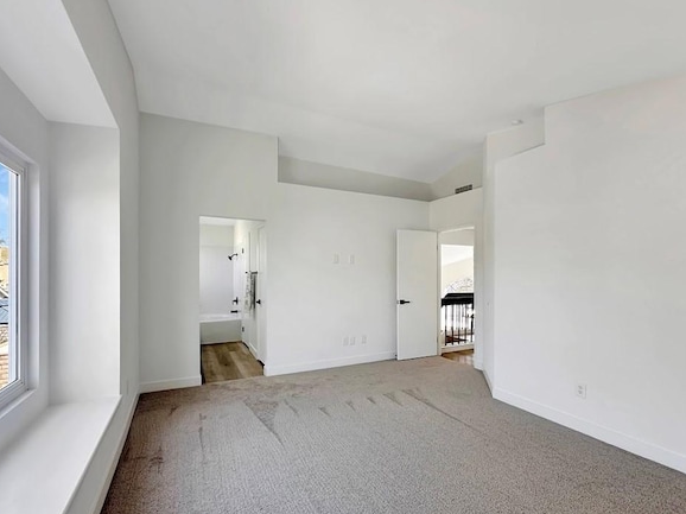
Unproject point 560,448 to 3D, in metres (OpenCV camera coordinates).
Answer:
(1.68, 1.48, 2.62)

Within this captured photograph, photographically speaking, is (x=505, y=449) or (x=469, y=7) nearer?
(x=469, y=7)

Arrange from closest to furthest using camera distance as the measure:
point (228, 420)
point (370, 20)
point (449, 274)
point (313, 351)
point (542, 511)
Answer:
point (542, 511)
point (370, 20)
point (228, 420)
point (313, 351)
point (449, 274)

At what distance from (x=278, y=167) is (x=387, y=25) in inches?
104

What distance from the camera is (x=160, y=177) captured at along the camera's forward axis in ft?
12.0

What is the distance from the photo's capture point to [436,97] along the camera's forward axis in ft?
10.9

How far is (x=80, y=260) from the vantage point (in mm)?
2124

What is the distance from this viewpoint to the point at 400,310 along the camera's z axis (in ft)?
16.7

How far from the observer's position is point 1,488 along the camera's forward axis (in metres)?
1.27

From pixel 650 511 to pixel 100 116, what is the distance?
13.4ft

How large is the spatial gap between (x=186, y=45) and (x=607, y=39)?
3.06m

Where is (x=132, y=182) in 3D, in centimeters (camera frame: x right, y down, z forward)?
(-187, -66, 288)

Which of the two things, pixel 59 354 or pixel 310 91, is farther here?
pixel 310 91

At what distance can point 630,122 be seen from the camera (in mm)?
2687

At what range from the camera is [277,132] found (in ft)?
13.8

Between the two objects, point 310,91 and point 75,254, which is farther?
point 310,91

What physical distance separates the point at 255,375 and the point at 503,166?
150 inches

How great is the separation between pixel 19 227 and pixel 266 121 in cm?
276

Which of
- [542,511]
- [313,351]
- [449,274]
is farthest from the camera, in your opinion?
[449,274]

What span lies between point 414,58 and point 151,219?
307 cm

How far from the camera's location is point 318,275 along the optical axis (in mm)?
4561

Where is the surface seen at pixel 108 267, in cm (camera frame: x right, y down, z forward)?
(-161, 7, 221)

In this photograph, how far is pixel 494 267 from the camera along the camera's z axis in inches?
148
